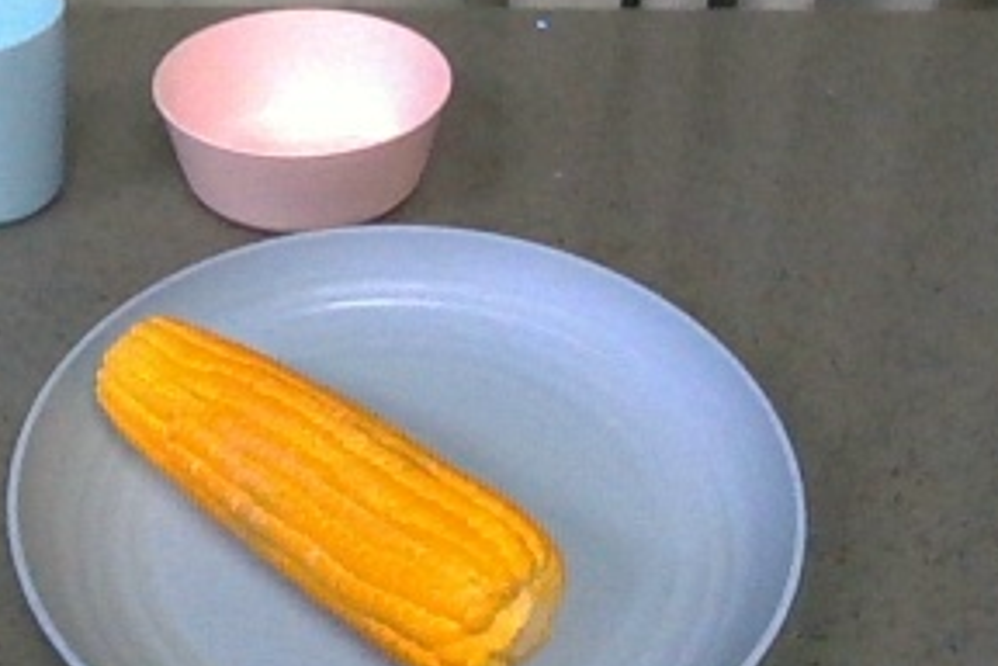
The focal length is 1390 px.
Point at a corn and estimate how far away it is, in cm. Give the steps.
Location: (424, 560)
Edge pixels: (278, 569), (378, 419)
Apparent size = √((378 − 278)² + (569 − 419)²) = 180 px
Real size ≈ 4.9 cm
Depth = focal length × real size / apparent size = 1390 × 4.9 / 180 = 37.8 cm
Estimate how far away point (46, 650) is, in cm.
38.1
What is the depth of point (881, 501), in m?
0.427
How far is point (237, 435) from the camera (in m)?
0.390
